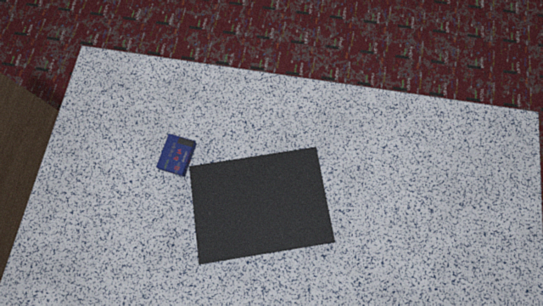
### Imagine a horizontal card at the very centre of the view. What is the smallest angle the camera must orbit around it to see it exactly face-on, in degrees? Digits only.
15

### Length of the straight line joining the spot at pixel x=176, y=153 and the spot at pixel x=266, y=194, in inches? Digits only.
5.8

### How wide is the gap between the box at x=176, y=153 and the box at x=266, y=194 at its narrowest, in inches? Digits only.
0.3

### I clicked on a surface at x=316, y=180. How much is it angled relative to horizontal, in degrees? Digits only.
0

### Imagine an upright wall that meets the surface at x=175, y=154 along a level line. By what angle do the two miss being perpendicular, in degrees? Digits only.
0

